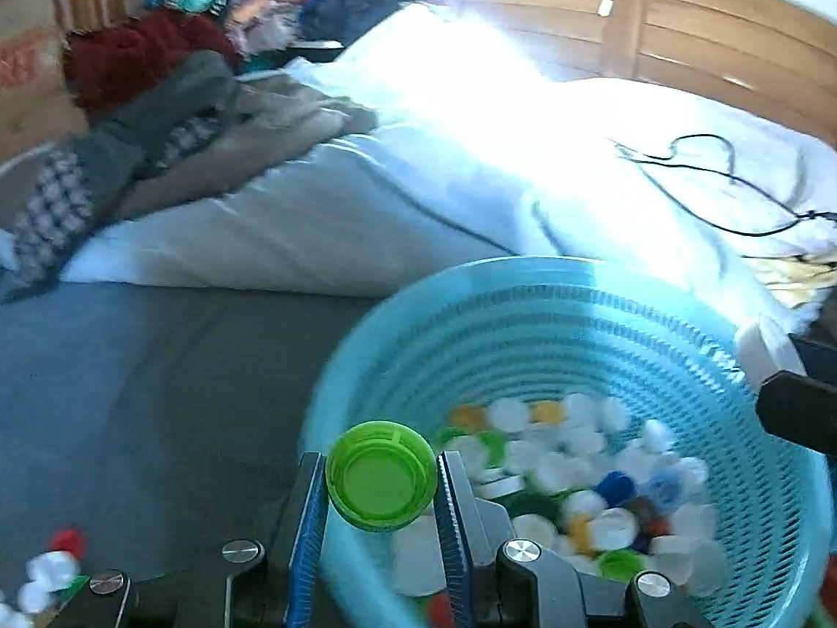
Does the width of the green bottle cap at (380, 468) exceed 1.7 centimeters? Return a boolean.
True

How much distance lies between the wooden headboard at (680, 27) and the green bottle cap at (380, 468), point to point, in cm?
130.8 centimeters.

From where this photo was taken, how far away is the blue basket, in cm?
36.9 centimeters.

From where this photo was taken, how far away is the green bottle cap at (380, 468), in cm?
10.7 centimeters.

